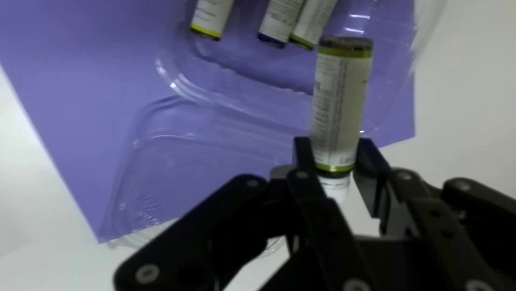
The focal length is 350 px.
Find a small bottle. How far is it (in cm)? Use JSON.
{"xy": [341, 102], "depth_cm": 15.0}
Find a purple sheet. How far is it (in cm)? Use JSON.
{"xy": [63, 55], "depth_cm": 24.6}
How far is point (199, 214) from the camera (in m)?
0.102
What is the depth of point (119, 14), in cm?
24.7
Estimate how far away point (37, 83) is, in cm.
24.8
